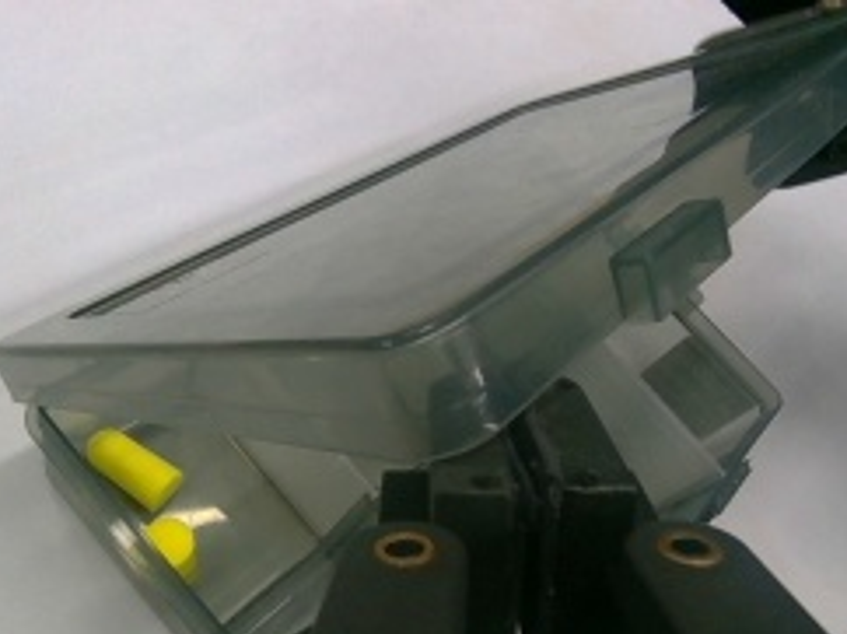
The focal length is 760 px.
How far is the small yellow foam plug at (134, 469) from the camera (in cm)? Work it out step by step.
True size ≈ 2.6 cm
Opposite edges: (89, 439), (170, 494)
Size in the image = √((170 − 89)² + (494 − 439)²) = 98 px
Depth = focal length × true size / size in the image = 760 × 2.6 / 98 = 20.2 cm
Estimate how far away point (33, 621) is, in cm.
18.1
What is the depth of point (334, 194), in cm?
27.9
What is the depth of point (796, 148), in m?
0.148
